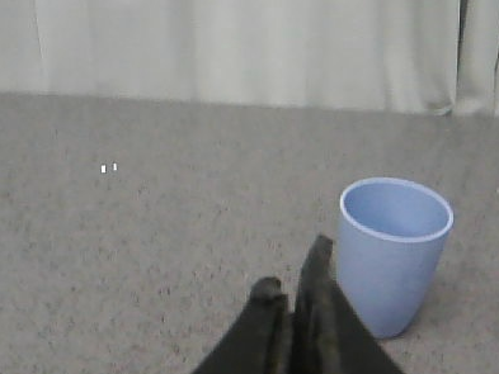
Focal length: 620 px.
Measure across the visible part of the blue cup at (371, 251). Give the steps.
True size ≈ 6.9 cm
Opposite edges: (337, 239), (433, 273)
Size in the image = √((433 − 337)² + (273 − 239)²) = 102 px
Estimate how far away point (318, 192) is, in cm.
63.9
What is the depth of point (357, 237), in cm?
41.2
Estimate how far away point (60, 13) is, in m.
0.724
